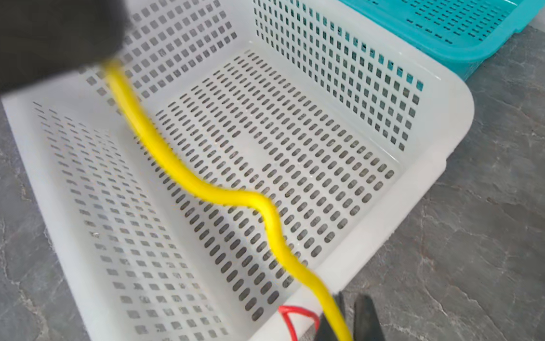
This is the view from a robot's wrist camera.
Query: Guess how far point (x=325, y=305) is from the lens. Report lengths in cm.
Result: 8.3
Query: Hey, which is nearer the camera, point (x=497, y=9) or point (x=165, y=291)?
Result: point (x=165, y=291)
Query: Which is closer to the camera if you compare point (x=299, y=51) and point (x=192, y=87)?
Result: point (x=299, y=51)
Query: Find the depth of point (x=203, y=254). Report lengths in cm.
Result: 32.0
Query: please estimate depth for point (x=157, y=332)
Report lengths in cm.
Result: 22.1
